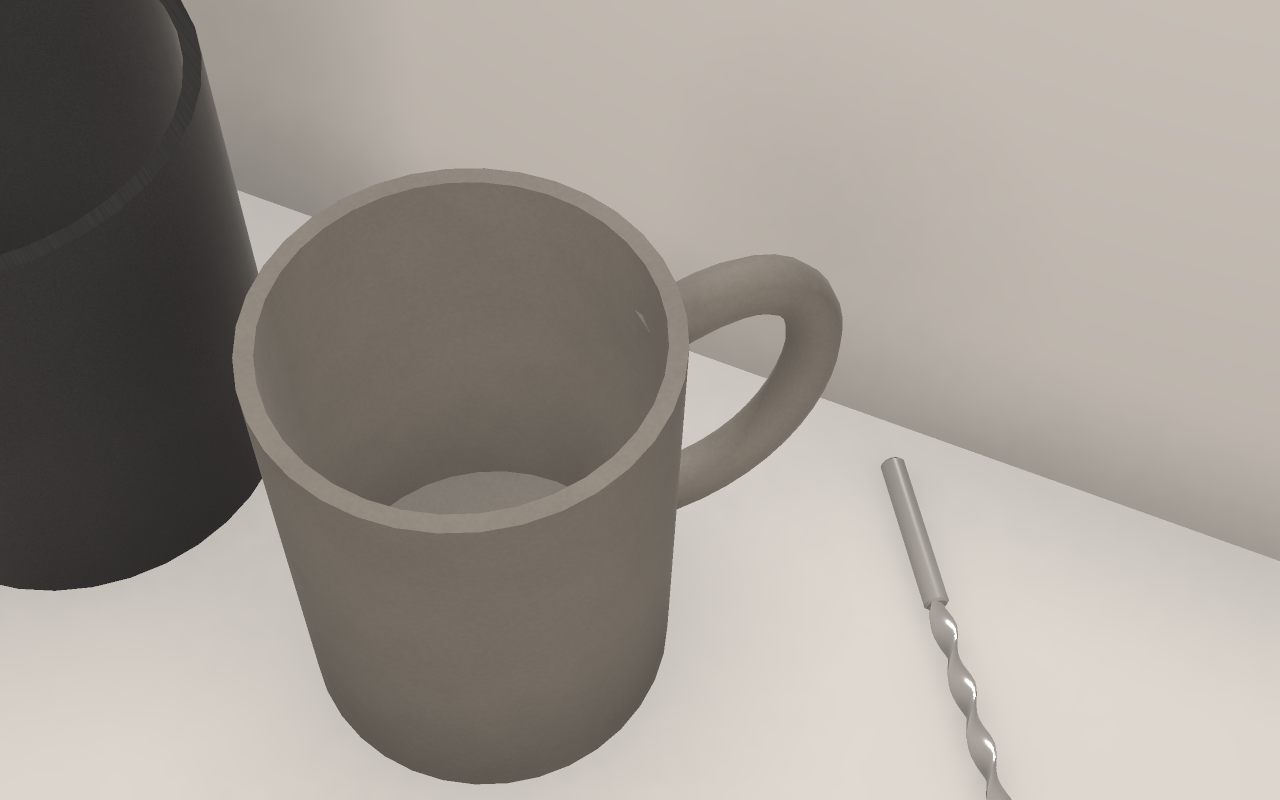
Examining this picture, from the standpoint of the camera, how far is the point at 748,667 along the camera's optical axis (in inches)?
12.50

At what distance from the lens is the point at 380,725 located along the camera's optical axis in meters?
0.294

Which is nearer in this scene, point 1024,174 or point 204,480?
point 1024,174

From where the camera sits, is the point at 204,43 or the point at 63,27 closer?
the point at 63,27

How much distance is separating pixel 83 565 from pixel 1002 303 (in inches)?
6.98

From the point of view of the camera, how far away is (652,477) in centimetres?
24.7

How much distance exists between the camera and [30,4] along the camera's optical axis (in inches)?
12.00

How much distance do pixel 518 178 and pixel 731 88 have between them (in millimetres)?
48

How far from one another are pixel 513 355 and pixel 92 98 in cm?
9.8

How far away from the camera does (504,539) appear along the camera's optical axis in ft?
0.765

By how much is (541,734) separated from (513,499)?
0.058 metres

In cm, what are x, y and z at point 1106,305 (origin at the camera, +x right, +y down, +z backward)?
(8.2, -1.7, -29.8)

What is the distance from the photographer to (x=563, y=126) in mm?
319

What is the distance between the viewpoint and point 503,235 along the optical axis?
0.276 meters

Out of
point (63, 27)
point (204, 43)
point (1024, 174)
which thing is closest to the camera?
point (1024, 174)

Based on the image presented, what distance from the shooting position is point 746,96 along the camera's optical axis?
0.963 feet

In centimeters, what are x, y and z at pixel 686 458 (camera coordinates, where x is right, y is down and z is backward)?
(0.9, 1.1, -31.3)

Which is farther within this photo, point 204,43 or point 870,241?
point 204,43

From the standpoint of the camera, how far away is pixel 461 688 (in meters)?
0.270

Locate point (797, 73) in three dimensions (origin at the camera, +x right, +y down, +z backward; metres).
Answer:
(0.026, -0.055, -0.285)

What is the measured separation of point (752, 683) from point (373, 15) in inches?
5.66

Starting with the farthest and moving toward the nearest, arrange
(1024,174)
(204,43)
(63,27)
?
(204,43) → (63,27) → (1024,174)

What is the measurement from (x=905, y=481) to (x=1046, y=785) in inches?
2.56
